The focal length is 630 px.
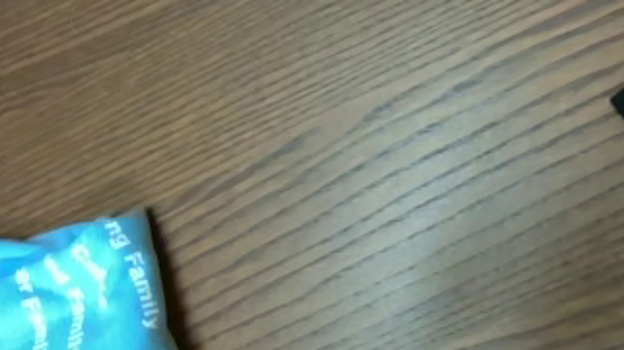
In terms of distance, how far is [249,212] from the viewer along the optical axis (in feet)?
1.057

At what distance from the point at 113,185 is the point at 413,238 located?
16.2cm

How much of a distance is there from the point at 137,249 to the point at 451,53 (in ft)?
0.589

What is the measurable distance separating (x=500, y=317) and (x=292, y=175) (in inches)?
4.77

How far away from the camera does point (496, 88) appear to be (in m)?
0.288

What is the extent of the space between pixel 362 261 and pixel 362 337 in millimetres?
37

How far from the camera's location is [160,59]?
34.0cm

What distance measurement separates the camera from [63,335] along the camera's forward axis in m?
0.316

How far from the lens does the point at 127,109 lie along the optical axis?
34.5 centimetres

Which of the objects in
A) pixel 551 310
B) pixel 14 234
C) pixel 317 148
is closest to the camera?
pixel 551 310

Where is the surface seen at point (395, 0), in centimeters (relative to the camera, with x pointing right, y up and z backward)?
(4.1, 8.4, -30.4)

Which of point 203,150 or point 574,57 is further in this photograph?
point 203,150

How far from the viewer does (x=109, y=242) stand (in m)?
0.317

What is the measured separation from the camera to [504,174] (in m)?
0.286

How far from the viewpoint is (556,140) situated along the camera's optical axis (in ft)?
0.916

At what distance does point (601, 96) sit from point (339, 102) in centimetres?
12.2

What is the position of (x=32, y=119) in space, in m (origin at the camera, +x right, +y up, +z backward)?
(-0.152, 0.030, -0.362)

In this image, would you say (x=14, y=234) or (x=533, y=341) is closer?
(x=533, y=341)

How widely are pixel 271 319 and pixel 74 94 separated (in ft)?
0.531

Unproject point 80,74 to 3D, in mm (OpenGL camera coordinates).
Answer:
(-123, 54, -354)

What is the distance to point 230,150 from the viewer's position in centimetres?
32.7

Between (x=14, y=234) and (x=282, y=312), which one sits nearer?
(x=282, y=312)

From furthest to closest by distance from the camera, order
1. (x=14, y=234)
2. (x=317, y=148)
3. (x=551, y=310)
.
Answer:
(x=14, y=234) > (x=317, y=148) > (x=551, y=310)
